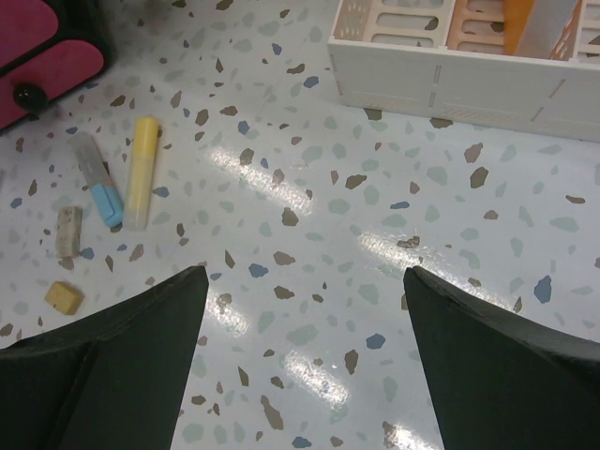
Operator: is the gripper right of the small tan cube @ <63, 295>
Write 1 for yes and 0 for no.
Robot: 1
Operator: Give me the side offset to the blue cap, measured from the fingertips. Answer in a sentence.
Robot: To line the gripper up with the blue cap, it needs to move 20.2 centimeters to the left.
Operator: Distance from the end of the fingers to the yellow marker @ <146, 126>, please. Answer in a sentence.
Robot: Measured at the fingertips, my distance to the yellow marker @ <146, 126> is 30.7 centimeters.
Operator: How far does the hand need to go straight ahead to be even with the small tan cube @ <63, 295>? Answer in a sentence.
Robot: In the gripper's forward direction, the gap from the tips to the small tan cube @ <63, 295> measures 10.2 centimeters.
